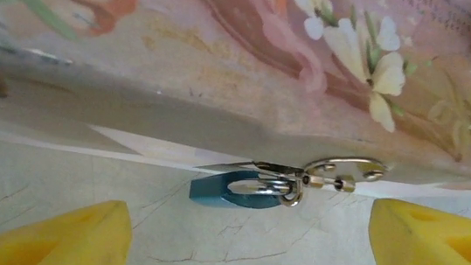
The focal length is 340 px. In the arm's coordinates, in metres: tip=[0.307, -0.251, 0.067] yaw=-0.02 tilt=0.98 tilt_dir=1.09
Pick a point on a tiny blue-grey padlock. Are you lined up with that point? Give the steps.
Tiny blue-grey padlock: pixel (233, 189)
Where the gripper would land, going straight down: (180, 220)
Offset right in the picture ≈ -0.002 m
Offset up in the picture ≈ 0.008 m
Picture right, in the arm's axes = (cos(yaw), sin(yaw)) = (cos(-0.02), sin(-0.02)) = (1.000, -0.020)
Picture up, in the arm's axes = (-sin(yaw), cos(yaw)) = (0.020, 1.000)
Move = offset right × picture right + offset up × picture up = -0.002 × (1.000, -0.020) + 0.008 × (0.020, 1.000) = (-0.002, 0.008) m
New position = tip + move = (0.307, -0.251) + (-0.002, 0.008) = (0.305, -0.243) m
Length of the move = √((-0.002)² + 0.008²) = 0.008 m
Lined up (within 0.02 m)? 0.008 < 0.02, so yes
